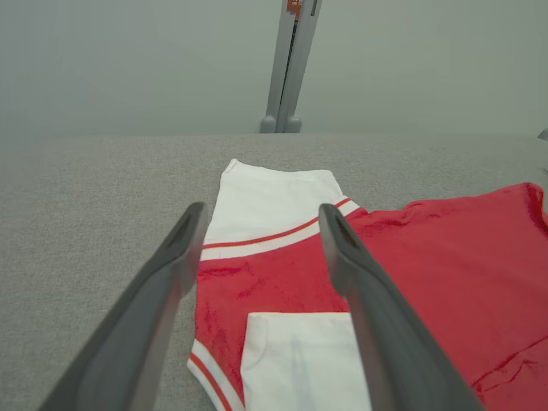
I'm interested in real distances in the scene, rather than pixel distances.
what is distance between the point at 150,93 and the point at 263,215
Around 18.5 inches
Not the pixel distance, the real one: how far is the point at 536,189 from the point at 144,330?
Around 18.1 inches
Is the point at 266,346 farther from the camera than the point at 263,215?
No
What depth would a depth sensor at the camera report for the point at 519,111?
Around 35.1 inches
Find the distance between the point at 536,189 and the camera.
Around 13.8 inches
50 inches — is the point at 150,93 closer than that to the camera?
Yes
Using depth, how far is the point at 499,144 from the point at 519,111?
Around 22.8 inches
